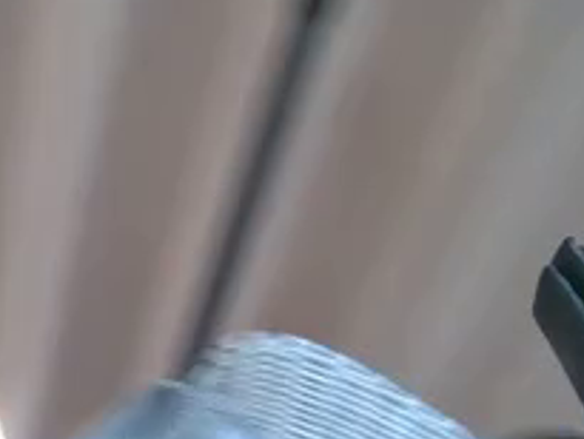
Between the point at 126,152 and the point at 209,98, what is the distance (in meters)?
0.104

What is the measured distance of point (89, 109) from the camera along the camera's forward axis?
87.4cm

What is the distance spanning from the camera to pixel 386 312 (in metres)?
0.939

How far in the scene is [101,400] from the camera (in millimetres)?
1056

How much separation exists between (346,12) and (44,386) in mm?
566

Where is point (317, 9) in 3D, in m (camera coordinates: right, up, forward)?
(0.018, 0.172, 0.802)

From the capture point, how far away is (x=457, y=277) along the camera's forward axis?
0.911 metres

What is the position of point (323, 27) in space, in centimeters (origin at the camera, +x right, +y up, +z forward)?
(2.3, 16.0, 81.0)

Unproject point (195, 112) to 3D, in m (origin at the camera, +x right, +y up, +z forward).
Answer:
(-0.091, 0.097, 0.859)

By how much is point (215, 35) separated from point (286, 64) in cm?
6.7

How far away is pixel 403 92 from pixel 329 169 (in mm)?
97

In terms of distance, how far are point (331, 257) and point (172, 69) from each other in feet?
0.778

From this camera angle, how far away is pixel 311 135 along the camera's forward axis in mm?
861

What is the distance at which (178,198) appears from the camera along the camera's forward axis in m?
0.904

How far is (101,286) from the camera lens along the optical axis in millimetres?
976

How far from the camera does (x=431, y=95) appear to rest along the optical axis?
0.824 meters

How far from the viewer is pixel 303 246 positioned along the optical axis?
0.916 meters

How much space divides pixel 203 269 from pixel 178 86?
0.636ft
